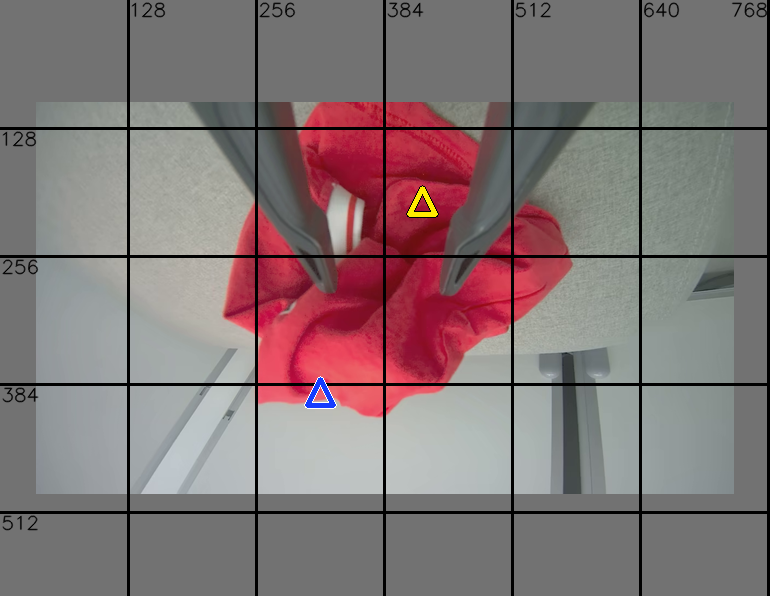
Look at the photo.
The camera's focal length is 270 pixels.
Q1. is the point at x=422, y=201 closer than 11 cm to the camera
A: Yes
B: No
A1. B

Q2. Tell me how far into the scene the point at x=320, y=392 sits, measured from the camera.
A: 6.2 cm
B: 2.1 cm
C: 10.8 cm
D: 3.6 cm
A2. C

